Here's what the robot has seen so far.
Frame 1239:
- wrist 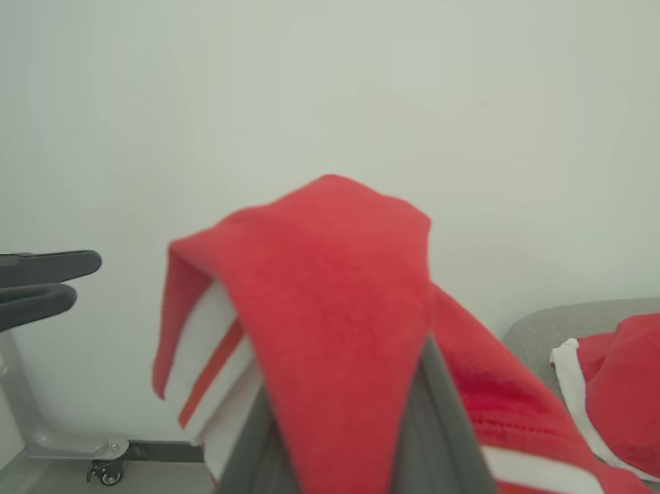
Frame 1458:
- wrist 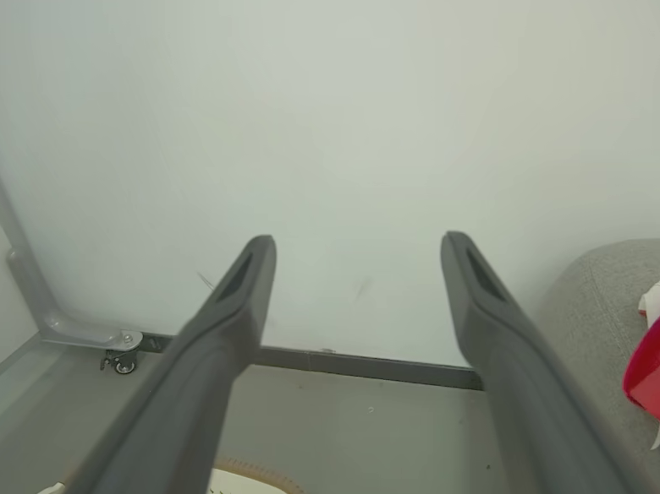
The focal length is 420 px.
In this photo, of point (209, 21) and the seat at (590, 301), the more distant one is point (209, 21).
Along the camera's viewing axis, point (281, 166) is 55.4 centimetres out.
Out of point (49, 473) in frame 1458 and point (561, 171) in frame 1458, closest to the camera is point (561, 171) in frame 1458.
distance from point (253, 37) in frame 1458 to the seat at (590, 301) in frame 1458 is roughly 44.6 centimetres
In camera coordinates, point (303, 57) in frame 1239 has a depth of 52.9 centimetres.
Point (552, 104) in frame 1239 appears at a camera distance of 49.9 centimetres.
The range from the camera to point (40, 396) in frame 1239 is 80.9 centimetres.
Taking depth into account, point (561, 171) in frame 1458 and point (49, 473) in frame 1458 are 81.3 centimetres apart.
